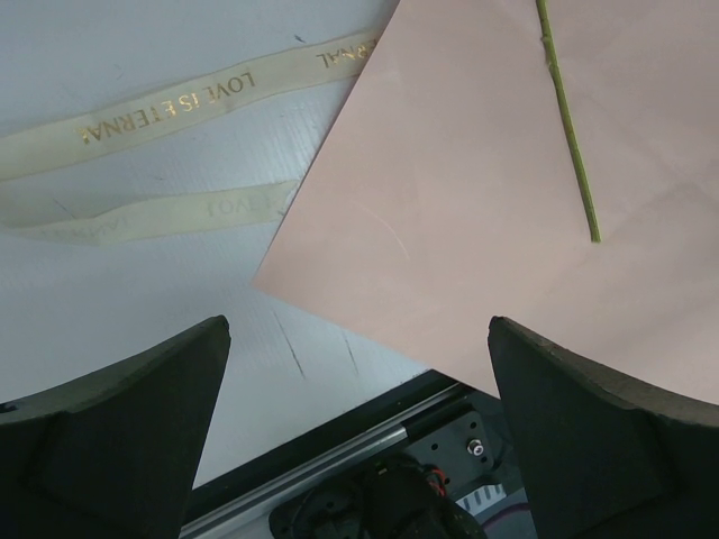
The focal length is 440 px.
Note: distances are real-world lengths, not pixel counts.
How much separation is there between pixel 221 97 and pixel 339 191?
0.320 feet

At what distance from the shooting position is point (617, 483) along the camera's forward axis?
0.074m

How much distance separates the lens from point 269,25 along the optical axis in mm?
278

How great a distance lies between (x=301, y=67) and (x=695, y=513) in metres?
0.299

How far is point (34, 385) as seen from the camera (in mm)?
276

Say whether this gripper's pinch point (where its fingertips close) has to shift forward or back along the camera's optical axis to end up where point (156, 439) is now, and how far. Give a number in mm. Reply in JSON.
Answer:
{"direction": "back", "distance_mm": 52}

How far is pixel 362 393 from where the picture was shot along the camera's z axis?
0.354 m

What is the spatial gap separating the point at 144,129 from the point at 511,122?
26.7 centimetres

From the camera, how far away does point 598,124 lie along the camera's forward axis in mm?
376

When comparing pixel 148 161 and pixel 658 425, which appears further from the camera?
pixel 148 161

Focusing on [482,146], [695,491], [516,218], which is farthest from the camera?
[516,218]

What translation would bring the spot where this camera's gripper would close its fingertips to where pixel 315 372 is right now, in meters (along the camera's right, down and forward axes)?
(-0.034, 0.056, 0.188)

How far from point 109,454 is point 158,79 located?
0.252 meters

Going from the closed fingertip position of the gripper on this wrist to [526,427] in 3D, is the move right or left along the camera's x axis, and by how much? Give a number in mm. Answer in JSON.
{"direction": "right", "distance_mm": 45}

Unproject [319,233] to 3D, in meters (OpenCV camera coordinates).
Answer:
(-0.030, -0.031, 0.316)

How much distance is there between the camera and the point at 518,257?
37.6 centimetres

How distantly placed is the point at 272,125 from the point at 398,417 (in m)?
0.254

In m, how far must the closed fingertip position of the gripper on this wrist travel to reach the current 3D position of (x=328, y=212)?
0.178

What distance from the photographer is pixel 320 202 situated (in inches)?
12.27

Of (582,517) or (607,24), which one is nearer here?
(582,517)

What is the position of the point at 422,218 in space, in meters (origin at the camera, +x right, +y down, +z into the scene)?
(0.047, -0.045, 0.339)

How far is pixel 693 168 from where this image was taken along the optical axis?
425mm

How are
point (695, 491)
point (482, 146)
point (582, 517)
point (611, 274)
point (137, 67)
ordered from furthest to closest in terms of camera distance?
1. point (611, 274)
2. point (482, 146)
3. point (137, 67)
4. point (582, 517)
5. point (695, 491)

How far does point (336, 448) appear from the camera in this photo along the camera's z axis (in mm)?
367

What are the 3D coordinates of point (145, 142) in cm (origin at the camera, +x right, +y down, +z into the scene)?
(-13.3, -8.3, 26.9)

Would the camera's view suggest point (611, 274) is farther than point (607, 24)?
Yes

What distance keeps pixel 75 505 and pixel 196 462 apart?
52mm
